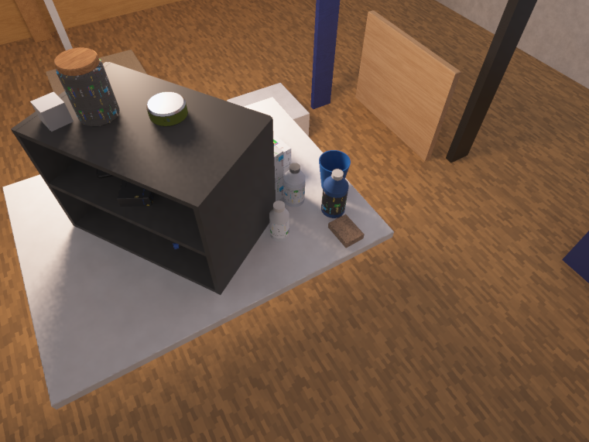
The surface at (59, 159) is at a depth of 105 cm.
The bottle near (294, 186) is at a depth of 118 cm.
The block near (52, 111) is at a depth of 90 cm.
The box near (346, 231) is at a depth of 117 cm.
